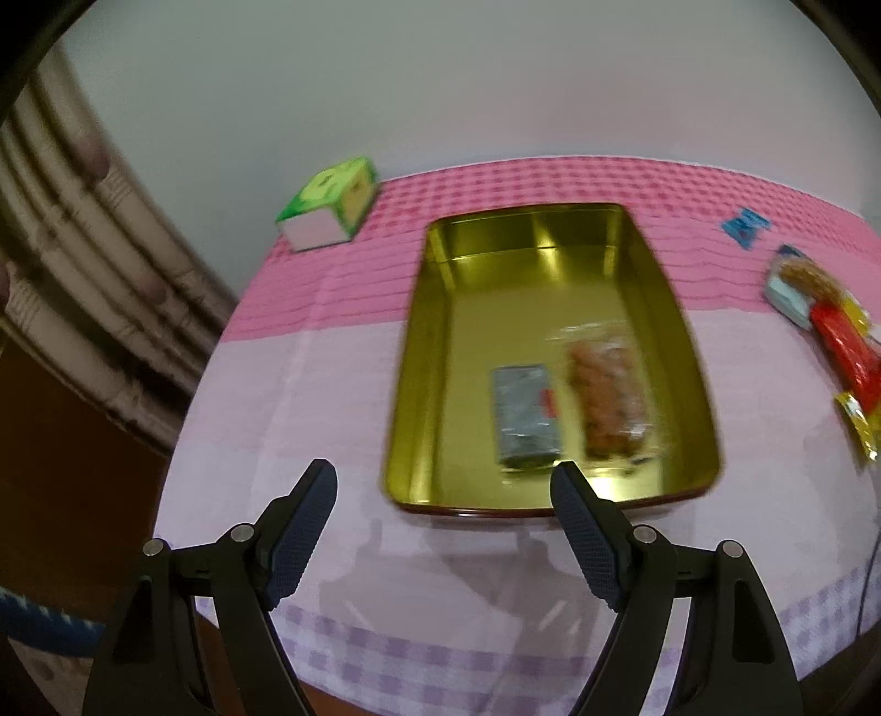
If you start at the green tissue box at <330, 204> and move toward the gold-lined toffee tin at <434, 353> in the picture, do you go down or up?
Down.
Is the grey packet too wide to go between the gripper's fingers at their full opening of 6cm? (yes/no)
No.
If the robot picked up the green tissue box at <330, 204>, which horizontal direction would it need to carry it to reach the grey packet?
Right.
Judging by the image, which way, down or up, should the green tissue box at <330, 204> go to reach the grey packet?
Down.
